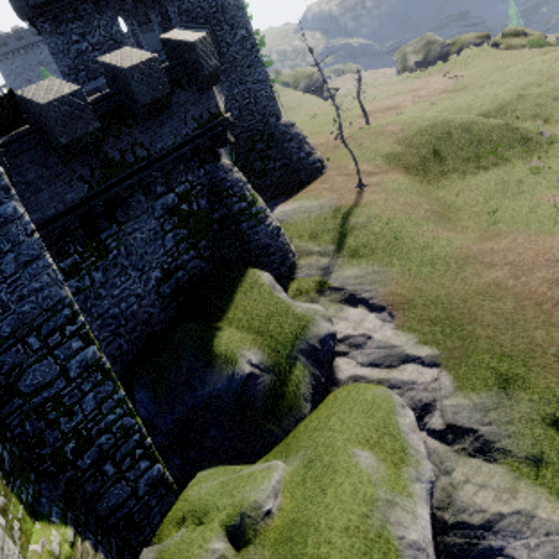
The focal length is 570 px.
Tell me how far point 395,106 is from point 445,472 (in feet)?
127

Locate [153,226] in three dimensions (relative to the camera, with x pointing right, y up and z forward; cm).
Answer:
(-446, 197, 2009)

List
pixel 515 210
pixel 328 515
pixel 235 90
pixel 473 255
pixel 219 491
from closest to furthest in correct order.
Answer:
pixel 328 515 < pixel 219 491 < pixel 473 255 < pixel 515 210 < pixel 235 90

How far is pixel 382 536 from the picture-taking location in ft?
37.5

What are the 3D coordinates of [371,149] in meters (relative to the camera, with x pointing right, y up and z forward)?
(5.23, 7.50, 31.81)

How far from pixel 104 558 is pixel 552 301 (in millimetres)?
13846

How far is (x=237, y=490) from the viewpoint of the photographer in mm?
14035

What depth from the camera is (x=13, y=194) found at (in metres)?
11.5

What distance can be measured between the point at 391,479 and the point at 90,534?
6543 millimetres

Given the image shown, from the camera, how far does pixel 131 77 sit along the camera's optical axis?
56.7 feet

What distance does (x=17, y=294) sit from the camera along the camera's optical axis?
38.7 feet

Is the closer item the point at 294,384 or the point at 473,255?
the point at 294,384

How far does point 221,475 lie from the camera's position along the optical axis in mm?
15842

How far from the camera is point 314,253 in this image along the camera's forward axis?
23.8 m

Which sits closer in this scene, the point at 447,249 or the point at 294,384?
the point at 294,384

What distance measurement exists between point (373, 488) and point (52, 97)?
12983mm

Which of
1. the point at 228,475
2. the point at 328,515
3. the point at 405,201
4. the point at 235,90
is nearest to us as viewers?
the point at 328,515

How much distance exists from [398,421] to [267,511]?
4296mm

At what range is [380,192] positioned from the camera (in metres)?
26.9

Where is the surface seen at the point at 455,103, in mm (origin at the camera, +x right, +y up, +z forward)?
(12712, 12866, 40010)

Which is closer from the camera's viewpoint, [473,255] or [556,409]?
[556,409]

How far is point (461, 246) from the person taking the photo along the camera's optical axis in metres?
21.5

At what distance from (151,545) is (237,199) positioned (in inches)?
479
